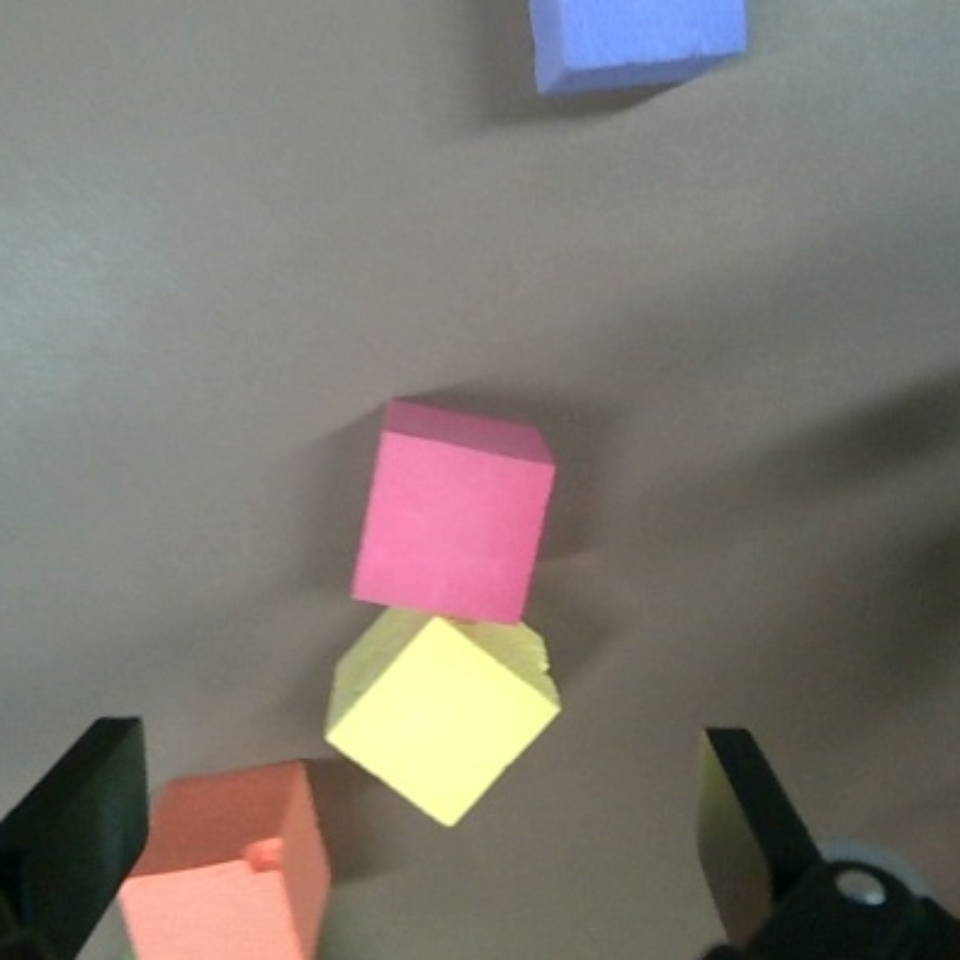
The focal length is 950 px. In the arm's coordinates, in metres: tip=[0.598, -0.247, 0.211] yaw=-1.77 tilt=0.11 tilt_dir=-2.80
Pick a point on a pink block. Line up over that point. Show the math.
Pink block: at (462, 482)
Going straight down, the gripper lands at: (426, 516)
Error right in the image ≈ 0.013 m
Error up in the image ≈ 0.012 m
Image right, in the arm's axes = (cos(yaw), sin(yaw)) = (cos(-1.77), sin(-1.77)) = (-0.198, -0.980)
Image up, in the arm's axes = (-sin(yaw), cos(yaw)) = (0.980, -0.198)
Move = error right * image right + error up * image up = 0.013 * (-0.198, -0.980) + 0.012 * (0.980, -0.198) = (0.009, -0.015) m
Goal = tip + move = (0.598, -0.247) + (0.009, -0.015) = (0.607, -0.262) m
Distance to move = sqrt(0.009^2 + (-0.015)^2) = 0.017 m
Lined up already (within 0.02 m)? 0.017 < 0.02, so yes
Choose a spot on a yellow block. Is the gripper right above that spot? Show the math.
Yellow block: at (441, 698)
Going straight down, the gripper lands at: (426, 516)
Error right in the image ≈ 0.003 m
Error up in the image ≈ -0.068 m
Image right, in the arm's axes = (cos(yaw), sin(yaw)) = (cos(-1.77), sin(-1.77)) = (-0.198, -0.980)
Image up, in the arm's axes = (-sin(yaw), cos(yaw)) = (0.980, -0.198)
Move = error right * image right + error up * image up = 0.003 * (-0.198, -0.980) + (-0.068) * (0.980, -0.198) = (-0.067, 0.011) m
Goal = tip + move = (0.598, -0.247) + (-0.067, 0.011) = (0.531, -0.236) m
Distance to move = sqrt((-0.067)^2 + 0.011^2) = 0.068 m
Lined up (within 0.02 m)? 0.068 >= 0.02, so no
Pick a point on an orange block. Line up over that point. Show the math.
Orange block: at (224, 893)
Going straight down, the gripper lands at: (426, 516)
Error right in the image ≈ -0.079 m
Error up in the image ≈ -0.140 m
Image right, in the arm's axes = (cos(yaw), sin(yaw)) = (cos(-1.77), sin(-1.77)) = (-0.198, -0.980)
Image up, in the arm's axes = (-sin(yaw), cos(yaw)) = (0.980, -0.198)
Move = error right * image right + error up * image up = -0.079 * (-0.198, -0.980) + (-0.140) * (0.980, -0.198) = (-0.122, 0.105) m
Goal = tip + move = (0.598, -0.247) + (-0.122, 0.105) = (0.476, -0.142) m
Distance to move = sqrt((-0.122)^2 + 0.105^2) = 0.161 m
Lined up already (within 0.02 m)? 0.161 >= 0.02, so no
